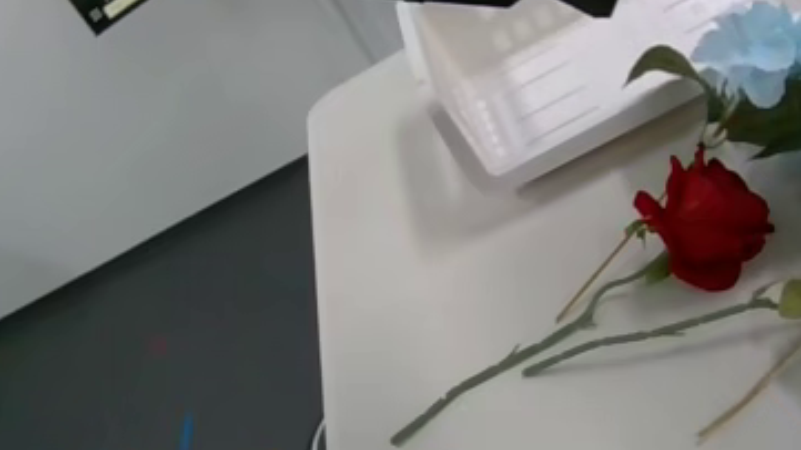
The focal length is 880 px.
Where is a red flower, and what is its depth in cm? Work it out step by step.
Location: (708, 225)
Edges: (668, 257), (741, 179)
Apparent span = sqrt((741 - 668)^2 + (257 - 179)^2) = 107 px
Actual span ≈ 6.7 cm
Distance from the camera = focal length * actual span / apparent span = 880 * 6.7 / 107 = 55.1 cm
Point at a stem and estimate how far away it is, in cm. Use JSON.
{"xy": [757, 304], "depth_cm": 55.5}
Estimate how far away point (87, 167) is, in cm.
272.7
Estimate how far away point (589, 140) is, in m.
0.73
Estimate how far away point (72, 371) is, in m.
2.58
